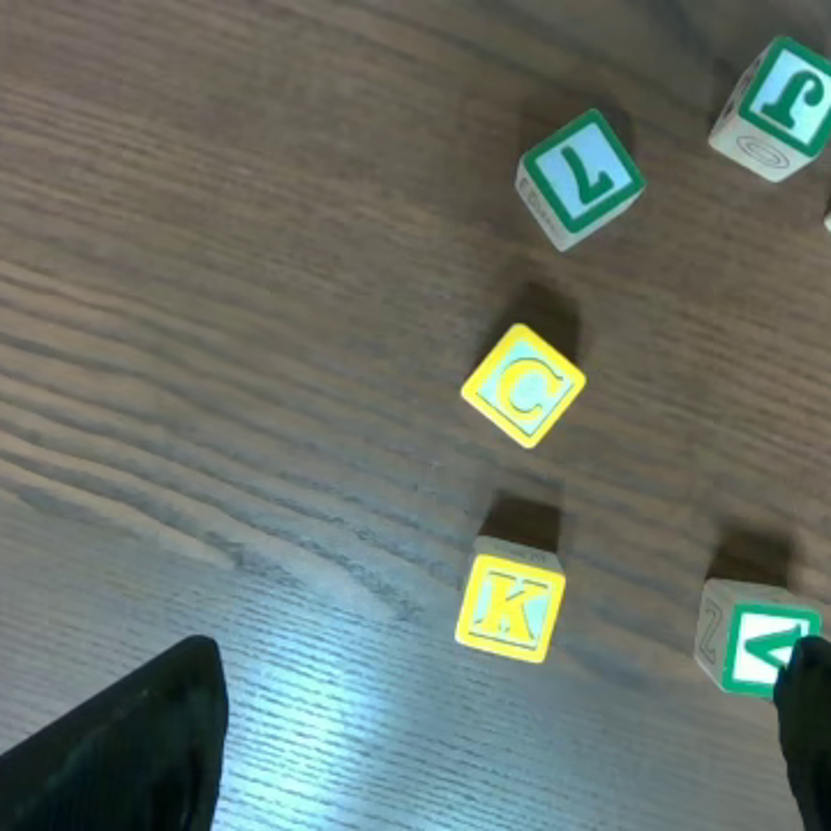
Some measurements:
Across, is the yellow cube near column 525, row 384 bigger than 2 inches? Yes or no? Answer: no
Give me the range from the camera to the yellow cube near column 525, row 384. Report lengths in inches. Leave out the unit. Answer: 9.4
